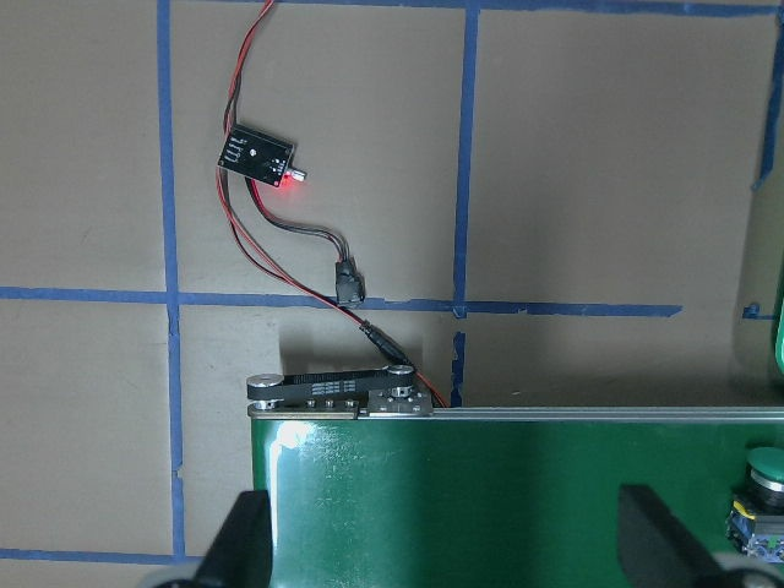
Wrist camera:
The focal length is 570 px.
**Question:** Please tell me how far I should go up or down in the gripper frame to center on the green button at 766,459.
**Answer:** 9.3 centimeters down

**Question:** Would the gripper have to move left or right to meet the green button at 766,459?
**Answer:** Right

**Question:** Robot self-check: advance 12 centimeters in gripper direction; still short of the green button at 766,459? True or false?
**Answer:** True

